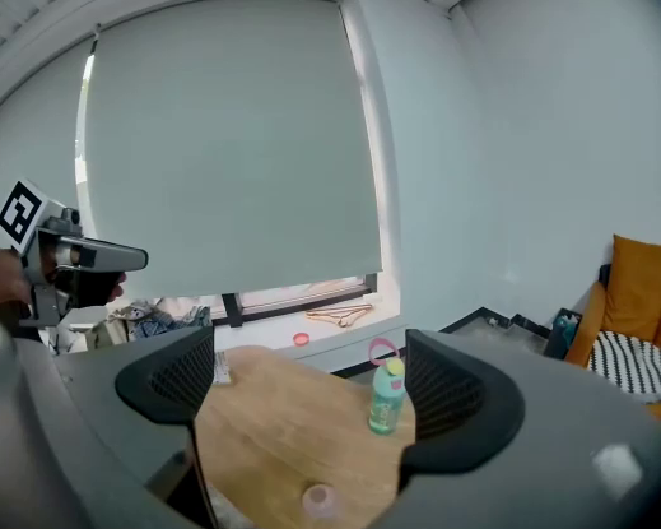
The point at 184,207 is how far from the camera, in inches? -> Approximately 29.7 inches
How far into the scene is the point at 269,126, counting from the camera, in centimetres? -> Approximately 77.5 centimetres
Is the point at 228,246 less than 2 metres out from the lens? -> Yep
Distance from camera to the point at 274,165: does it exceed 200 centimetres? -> Nope
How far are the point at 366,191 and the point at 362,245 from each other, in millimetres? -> Approximately 301 millimetres
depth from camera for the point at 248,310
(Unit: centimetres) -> Approximately 112.9 centimetres
